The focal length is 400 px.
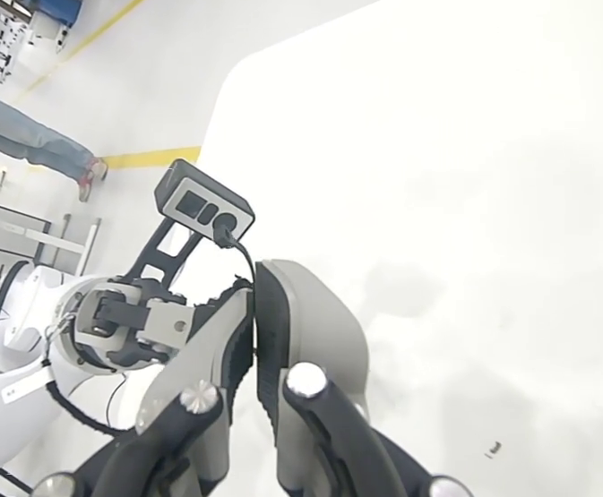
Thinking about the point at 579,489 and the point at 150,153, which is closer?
the point at 579,489

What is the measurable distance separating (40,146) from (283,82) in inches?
98.88

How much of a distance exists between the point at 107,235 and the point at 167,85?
101.1cm

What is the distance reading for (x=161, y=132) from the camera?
2.369 m

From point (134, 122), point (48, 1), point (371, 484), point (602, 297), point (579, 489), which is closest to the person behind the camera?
point (371, 484)

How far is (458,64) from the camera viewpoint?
1.234 ft

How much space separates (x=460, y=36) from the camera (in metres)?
0.385

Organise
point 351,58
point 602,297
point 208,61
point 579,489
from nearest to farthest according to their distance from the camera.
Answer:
1. point 579,489
2. point 602,297
3. point 351,58
4. point 208,61

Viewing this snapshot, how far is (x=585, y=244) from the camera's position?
268mm

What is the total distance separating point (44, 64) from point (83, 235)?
3.427m

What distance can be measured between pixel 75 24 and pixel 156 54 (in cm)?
264.6

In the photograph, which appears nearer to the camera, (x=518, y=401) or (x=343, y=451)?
(x=343, y=451)

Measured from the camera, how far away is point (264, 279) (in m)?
0.121

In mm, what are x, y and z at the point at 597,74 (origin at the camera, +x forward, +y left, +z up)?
(301, -191, 112)

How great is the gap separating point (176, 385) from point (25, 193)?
474.0cm

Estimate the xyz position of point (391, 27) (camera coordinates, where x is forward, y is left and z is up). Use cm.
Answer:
(44.5, -8.8, 22.3)

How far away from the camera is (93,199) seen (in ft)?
9.153

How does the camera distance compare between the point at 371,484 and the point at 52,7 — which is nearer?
the point at 371,484

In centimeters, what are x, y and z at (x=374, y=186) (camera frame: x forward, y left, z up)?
(38.6, -6.3, 5.4)

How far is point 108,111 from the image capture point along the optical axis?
10.151ft

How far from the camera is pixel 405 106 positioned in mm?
397

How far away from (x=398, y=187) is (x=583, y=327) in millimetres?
173

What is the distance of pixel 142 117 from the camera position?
2.628m
